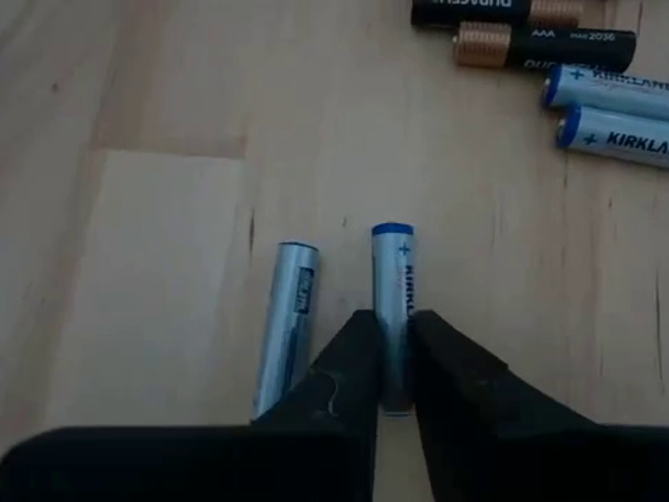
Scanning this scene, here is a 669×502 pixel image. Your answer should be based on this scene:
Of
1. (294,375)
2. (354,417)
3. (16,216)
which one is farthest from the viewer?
(16,216)

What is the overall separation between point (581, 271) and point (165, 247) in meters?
0.102

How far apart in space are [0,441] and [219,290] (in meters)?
0.066

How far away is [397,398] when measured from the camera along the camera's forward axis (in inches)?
3.77

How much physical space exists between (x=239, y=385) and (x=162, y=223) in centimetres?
4.6

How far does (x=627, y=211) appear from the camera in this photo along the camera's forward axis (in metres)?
0.106

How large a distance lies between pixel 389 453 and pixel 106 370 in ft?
0.236

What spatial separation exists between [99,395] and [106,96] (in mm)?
79

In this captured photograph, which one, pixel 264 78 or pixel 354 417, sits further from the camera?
pixel 264 78

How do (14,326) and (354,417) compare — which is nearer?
(354,417)

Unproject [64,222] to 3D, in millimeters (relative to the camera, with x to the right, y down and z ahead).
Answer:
(-71, -8, 121)

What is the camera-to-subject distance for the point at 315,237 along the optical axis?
11.3 centimetres

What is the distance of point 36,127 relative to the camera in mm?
127

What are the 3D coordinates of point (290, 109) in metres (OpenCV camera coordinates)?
(-0.011, -0.037, 0.119)

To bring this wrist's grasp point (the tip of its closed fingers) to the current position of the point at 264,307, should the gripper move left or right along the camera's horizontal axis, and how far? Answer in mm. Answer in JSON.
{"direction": "left", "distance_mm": 30}

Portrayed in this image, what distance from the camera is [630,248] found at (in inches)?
4.11

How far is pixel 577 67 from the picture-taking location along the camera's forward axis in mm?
106

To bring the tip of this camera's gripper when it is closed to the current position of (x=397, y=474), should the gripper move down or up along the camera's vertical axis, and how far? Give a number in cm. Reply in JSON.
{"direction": "down", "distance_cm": 3.2}

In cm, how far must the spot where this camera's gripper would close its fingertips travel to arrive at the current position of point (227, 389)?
4.1

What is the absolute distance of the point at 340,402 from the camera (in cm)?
6.4

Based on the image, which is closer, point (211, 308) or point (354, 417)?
point (354, 417)

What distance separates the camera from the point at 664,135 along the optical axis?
0.099 metres

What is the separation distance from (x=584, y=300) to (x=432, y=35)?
7.6cm

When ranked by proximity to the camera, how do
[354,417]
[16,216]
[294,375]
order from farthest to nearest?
[16,216] > [294,375] > [354,417]

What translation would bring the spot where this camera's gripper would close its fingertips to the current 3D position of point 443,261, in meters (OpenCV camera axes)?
(0.013, -0.017, 0.000)

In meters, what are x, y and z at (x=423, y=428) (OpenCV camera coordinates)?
(0.018, 0.036, 0.090)

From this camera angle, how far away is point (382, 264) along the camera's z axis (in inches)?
4.01
